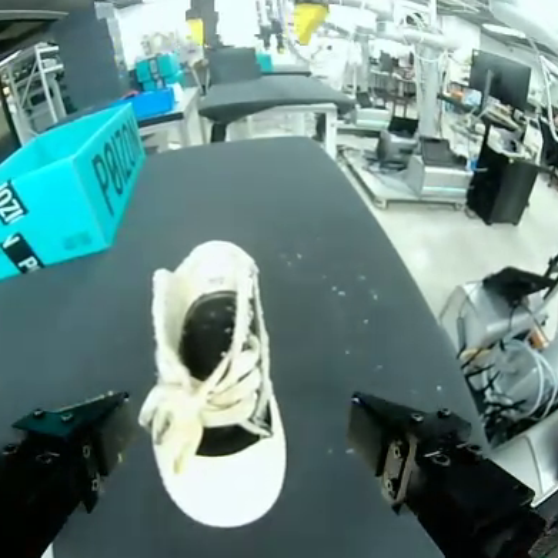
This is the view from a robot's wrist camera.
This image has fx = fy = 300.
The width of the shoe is 76 millimetres.
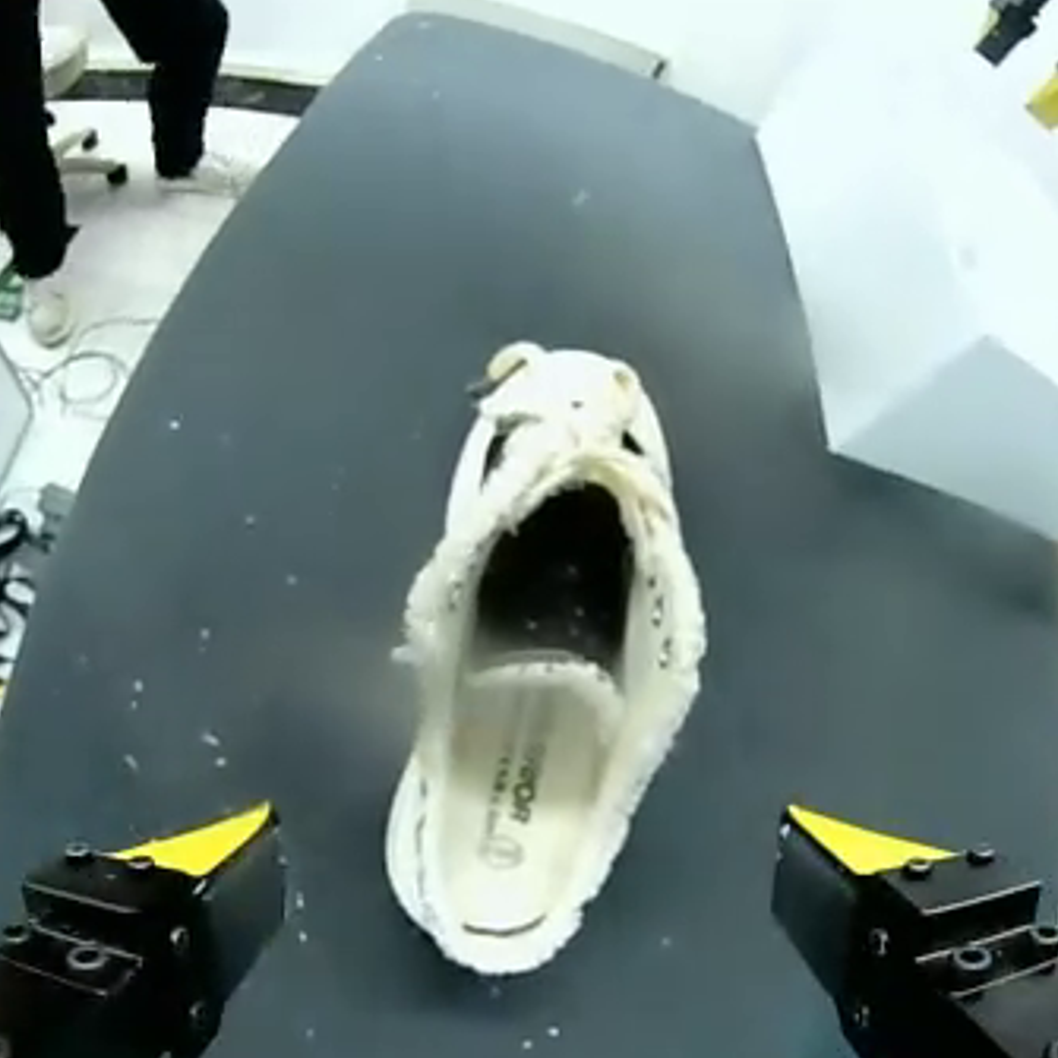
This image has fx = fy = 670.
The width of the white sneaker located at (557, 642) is 92 millimetres.
